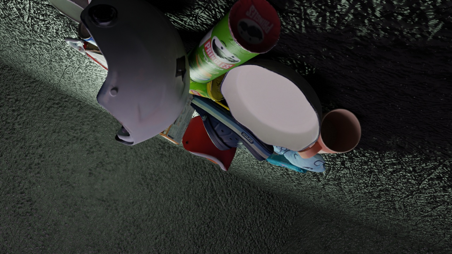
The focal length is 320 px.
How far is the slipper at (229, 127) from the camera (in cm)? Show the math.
Edge pixels: (191, 101), (265, 159)
Real size across the line of sight: about 22.5 cm
Size in pixels = sqrt((265 - 191)^2 + (159 - 101)^2) = 94 px
Distance = focal length * real size / size in pixels = 320 * 22.5 / 94 = 76.6 cm
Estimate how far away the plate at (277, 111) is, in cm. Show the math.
Edge pixels: (227, 105), (321, 105)
Real size across the line of sight: about 17.2 cm
Size in pixels = 321 - 227 = 94 px
Distance = focal length * real size / size in pixels = 320 * 17.2 / 94 = 58.6 cm
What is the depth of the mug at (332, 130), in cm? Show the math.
Edge pixels: (298, 153), (358, 121)
Real size across the line of sight: about 13.6 cm
Size in pixels = sqrt((358 - 298)^2 + (153 - 121)^2) = 68 px
Distance = focal length * real size / size in pixels = 320 * 13.6 / 68 = 64.0 cm
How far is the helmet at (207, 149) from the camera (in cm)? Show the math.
Edge pixels: (186, 129), (234, 155)
Real size across the line of sight: about 18.8 cm
Size in pixels = sqrt((234 - 186)^2 + (155 - 129)^2) = 55 px
Distance = focal length * real size / size in pixels = 320 * 18.8 / 55 = 109.4 cm
